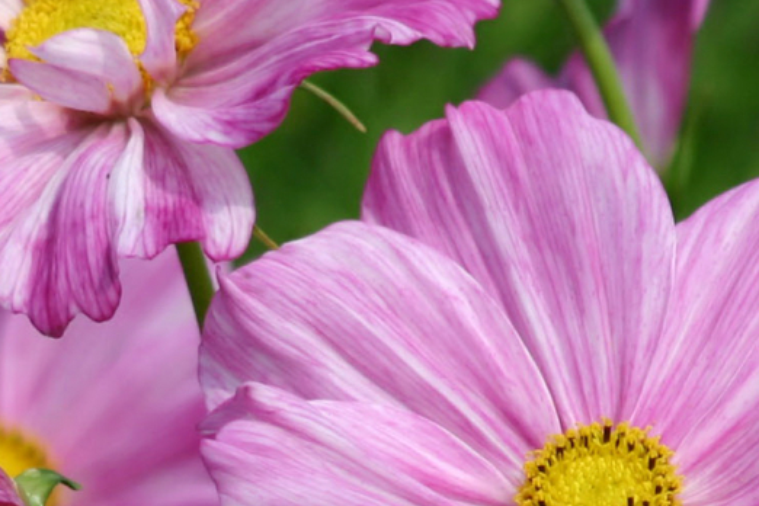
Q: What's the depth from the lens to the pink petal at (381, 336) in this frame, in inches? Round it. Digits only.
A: 13
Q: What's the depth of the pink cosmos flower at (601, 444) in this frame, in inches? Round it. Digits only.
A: 13
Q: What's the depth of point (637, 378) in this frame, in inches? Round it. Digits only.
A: 13
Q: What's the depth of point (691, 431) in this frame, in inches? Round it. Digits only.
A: 13
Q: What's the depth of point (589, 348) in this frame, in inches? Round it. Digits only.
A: 13
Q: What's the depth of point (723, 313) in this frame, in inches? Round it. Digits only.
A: 13
